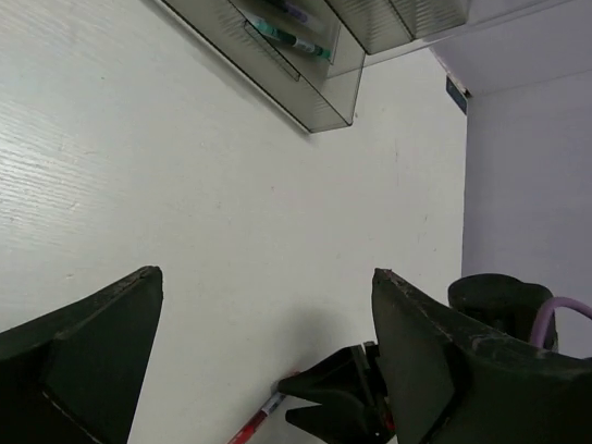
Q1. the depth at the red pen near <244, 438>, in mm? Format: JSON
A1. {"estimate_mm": 364}

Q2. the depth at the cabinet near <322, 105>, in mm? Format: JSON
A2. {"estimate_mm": 410}

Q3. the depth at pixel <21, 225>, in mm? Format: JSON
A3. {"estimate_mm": 247}

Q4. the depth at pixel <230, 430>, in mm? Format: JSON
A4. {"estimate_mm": 360}

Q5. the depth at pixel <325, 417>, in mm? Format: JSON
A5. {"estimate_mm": 380}

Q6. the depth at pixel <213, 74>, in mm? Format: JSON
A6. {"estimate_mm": 369}

